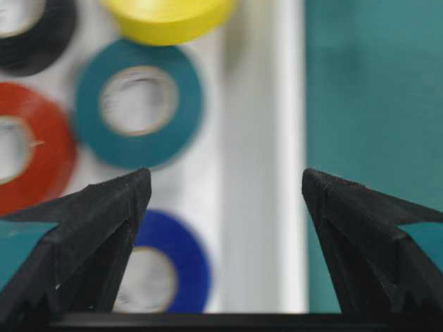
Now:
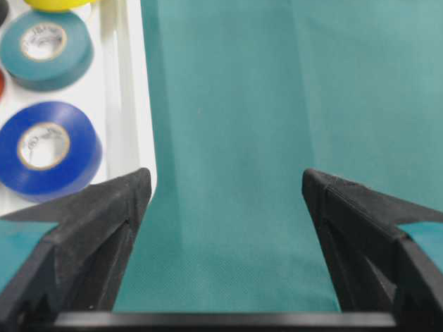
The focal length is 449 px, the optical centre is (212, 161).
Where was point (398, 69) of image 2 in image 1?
out of view
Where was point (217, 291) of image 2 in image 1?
out of view
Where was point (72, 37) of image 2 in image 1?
[179, 96]
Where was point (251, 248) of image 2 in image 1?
out of view
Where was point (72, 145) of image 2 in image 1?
[183, 286]
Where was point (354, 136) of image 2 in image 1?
out of view
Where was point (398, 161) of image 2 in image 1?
out of view
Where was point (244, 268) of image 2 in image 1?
out of view
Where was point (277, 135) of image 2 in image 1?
out of view
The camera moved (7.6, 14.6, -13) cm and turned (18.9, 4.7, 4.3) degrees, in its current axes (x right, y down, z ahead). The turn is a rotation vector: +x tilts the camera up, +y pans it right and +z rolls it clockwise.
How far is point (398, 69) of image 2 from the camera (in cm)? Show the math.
In image 1: out of view, so can't triangulate
Depth ≈ 36.2 cm
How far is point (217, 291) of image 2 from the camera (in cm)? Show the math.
In image 1: out of view, so can't triangulate
Depth ≈ 29.5 cm
